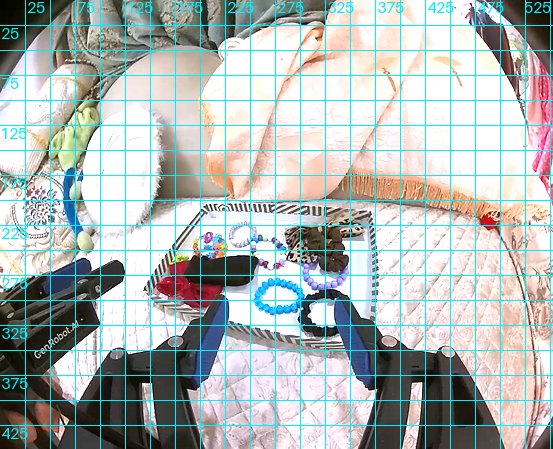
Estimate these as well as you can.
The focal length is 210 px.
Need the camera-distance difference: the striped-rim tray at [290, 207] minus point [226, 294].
about 7.4cm
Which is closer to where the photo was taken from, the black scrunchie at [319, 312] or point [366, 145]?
the black scrunchie at [319, 312]
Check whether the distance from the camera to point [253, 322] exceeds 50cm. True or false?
false
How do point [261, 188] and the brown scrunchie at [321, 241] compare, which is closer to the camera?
the brown scrunchie at [321, 241]
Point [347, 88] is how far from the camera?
about 29.8cm
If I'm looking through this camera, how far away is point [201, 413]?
about 17.7cm
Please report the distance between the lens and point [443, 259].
about 27.6cm
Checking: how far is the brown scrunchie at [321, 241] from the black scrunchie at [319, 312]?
about 10.8cm
